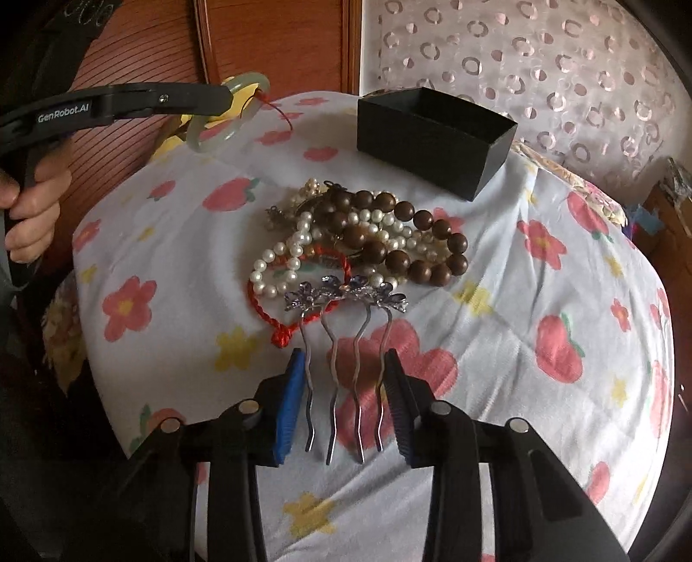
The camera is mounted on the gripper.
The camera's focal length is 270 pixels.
Can you tell how far the surface at (403, 438) is from the camera (cm)? Answer in JSON. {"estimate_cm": 8}
Between the surface at (529, 207) and the surface at (273, 425), which is at greater depth? Answer in JSON. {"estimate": "surface at (529, 207)"}
depth of the surface at (257, 268)
Give it in cm. Answer in JSON. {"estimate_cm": 15}
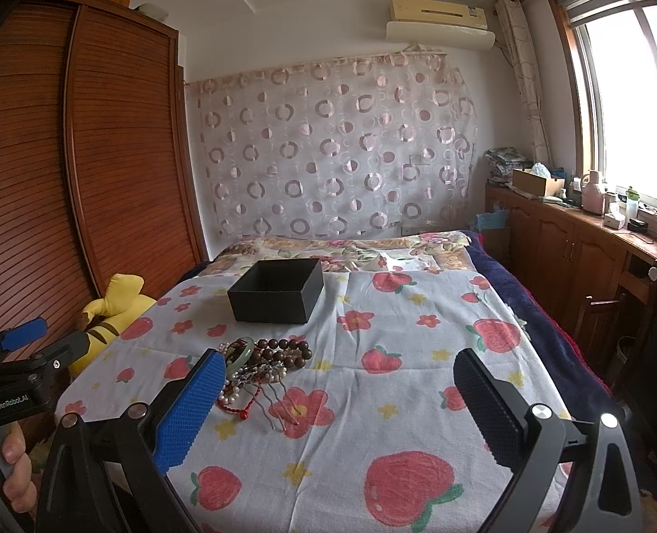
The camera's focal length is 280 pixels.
Can you tell how far the surface at (335, 42) is from the camera (cm)? Answer in JSON. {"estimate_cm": 174}
Between the surface at (498, 318) and the surface at (270, 97), which is at greater depth? Answer in JSON. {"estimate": "surface at (270, 97)"}
depth of the surface at (211, 331)
Give it in cm. Answer in JSON. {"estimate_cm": 43}
